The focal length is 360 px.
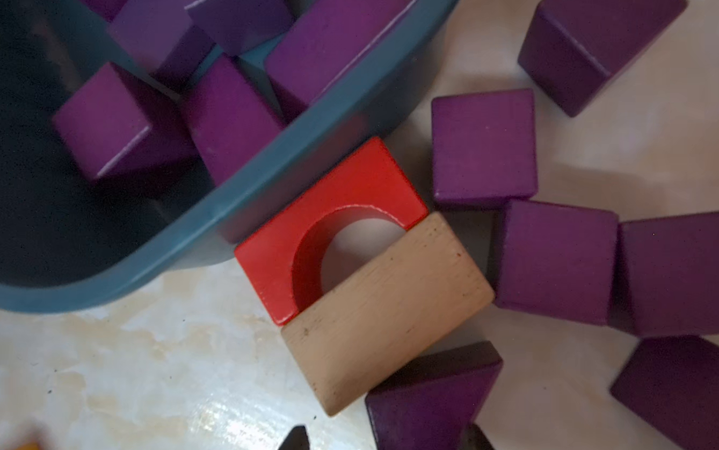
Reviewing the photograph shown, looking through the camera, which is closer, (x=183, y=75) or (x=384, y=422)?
(x=384, y=422)

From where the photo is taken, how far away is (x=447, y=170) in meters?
0.106

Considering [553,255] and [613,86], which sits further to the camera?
[613,86]

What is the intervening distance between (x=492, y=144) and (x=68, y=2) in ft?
0.642

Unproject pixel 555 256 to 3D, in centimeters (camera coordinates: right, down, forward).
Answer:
(5.5, 0.8, 9.7)

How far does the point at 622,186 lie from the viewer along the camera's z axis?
4.76 inches

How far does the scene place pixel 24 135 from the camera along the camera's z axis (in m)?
0.132

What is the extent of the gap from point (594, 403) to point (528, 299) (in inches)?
2.09

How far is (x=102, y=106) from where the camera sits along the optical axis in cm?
12.8

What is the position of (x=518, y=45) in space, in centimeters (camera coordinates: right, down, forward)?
(6.0, -6.2, 13.4)

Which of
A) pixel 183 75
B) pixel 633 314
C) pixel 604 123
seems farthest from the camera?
pixel 183 75

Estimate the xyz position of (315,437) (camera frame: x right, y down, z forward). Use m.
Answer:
(-0.016, 0.074, 0.133)

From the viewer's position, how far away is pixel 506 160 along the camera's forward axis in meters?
0.103

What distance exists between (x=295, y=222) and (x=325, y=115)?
45 millimetres

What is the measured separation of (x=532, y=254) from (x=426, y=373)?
0.045 meters

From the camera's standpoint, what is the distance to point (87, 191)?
0.445 ft

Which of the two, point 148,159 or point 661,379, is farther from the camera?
point 148,159

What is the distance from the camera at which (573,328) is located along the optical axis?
0.119 meters

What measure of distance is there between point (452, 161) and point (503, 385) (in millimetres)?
75

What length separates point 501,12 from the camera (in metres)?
0.136

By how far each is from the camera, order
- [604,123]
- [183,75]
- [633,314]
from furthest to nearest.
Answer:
1. [183,75]
2. [604,123]
3. [633,314]

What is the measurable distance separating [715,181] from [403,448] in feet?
0.428

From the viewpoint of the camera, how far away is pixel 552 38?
0.109 m
